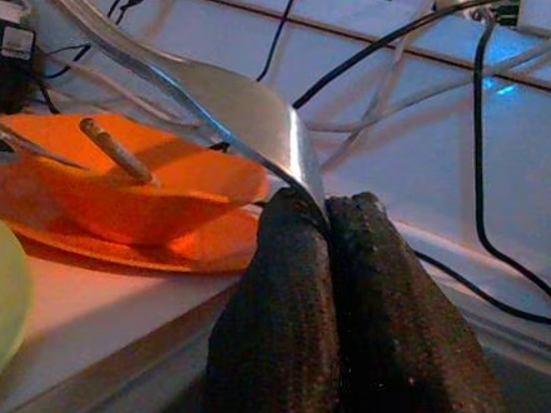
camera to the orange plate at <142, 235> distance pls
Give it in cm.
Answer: It's 33.2 cm away.
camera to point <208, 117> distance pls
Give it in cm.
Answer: It's 8.8 cm away.
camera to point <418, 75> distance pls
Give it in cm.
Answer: It's 44.4 cm away.
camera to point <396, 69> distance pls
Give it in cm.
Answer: It's 45.0 cm away.
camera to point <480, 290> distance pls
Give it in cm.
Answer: It's 44.1 cm away.
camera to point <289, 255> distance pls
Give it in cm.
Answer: It's 7.2 cm away.
